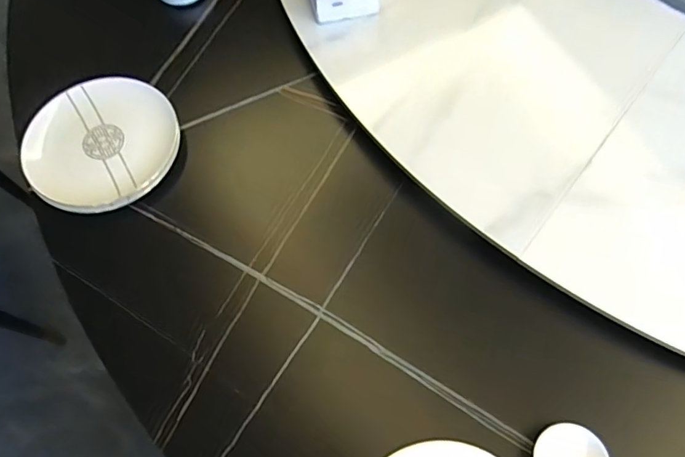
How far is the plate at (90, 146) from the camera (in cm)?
63.1
